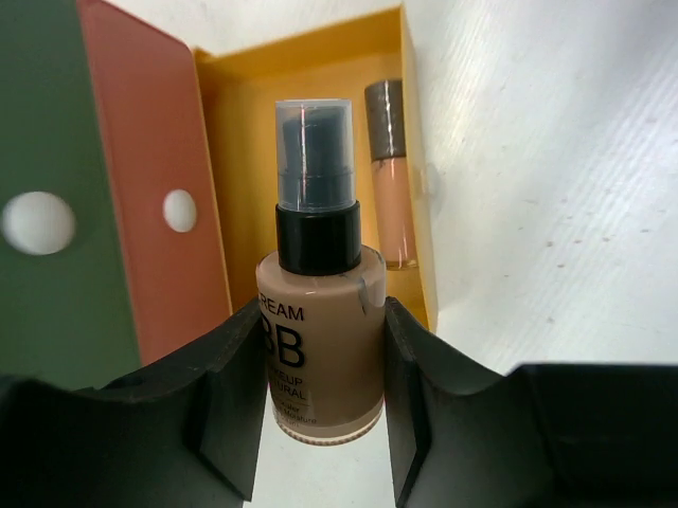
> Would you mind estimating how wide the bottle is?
Approximately 35 millimeters
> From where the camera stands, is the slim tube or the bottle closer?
The bottle
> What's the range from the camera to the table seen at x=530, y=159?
Approximately 255 millimeters
